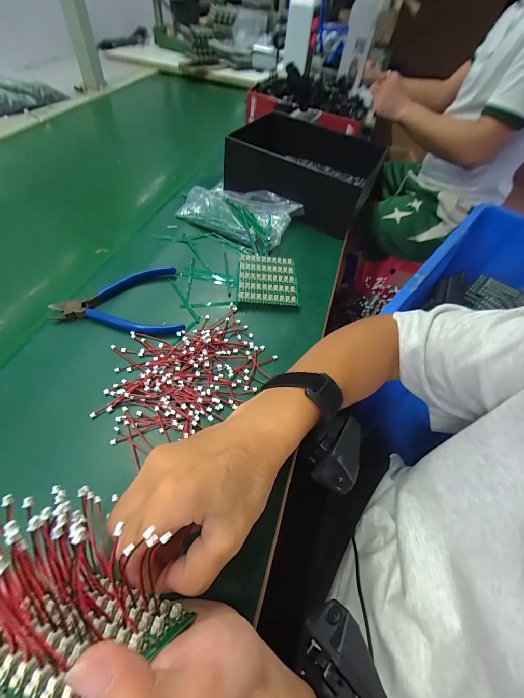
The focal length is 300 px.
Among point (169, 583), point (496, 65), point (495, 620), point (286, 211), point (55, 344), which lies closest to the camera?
point (169, 583)

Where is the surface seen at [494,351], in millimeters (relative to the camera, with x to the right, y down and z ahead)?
(189, 2, 242)

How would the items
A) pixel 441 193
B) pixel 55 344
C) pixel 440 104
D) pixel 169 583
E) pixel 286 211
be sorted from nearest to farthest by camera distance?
1. pixel 169 583
2. pixel 55 344
3. pixel 286 211
4. pixel 441 193
5. pixel 440 104

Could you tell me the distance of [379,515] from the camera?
1.159ft

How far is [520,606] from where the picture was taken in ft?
0.65

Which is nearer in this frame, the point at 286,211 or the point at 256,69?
the point at 286,211

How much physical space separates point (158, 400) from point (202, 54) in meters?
1.43

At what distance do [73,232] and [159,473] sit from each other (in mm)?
1106

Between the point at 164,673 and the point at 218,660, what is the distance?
0.02 m

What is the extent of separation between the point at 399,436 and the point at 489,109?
2.621 feet

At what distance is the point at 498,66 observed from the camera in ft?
2.26

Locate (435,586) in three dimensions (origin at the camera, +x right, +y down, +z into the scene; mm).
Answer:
(156, 214, 268)

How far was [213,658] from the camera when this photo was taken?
12.6 centimetres

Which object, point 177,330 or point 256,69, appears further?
point 256,69

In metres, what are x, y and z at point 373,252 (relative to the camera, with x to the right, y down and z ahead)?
(0.370, -0.318, 0.982)

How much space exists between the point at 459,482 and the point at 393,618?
14.7 cm

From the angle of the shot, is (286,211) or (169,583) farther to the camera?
(286,211)

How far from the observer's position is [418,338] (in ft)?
0.95

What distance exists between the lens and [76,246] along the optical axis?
3.357 feet

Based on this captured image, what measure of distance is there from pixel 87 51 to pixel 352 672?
3.935 ft

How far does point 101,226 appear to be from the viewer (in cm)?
105.4

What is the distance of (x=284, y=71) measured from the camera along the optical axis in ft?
2.25

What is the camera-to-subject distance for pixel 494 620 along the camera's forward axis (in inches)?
8.23
